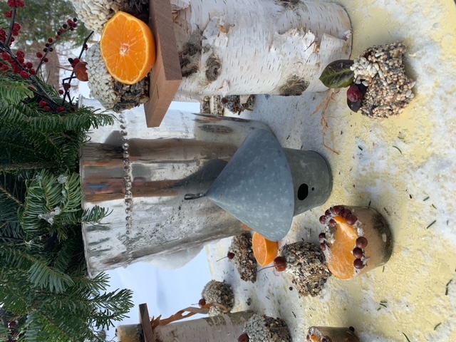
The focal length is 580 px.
Could you estimate how far the funnel-shaped metal piece @ (257, 187) is from the camera?
Answer: 65.0 cm
Estimate the distance that separates the birdseed treat @ (382, 81) and the funnel-shaped metal piece @ (257, 187).
Answer: 17.9 cm
Any idea how wide the funnel-shaped metal piece @ (257, 187) is?
Answer: 12.0 cm
For a two-finger grasp, how wide is the orange slice @ (127, 48)?
Answer: 7.3 cm
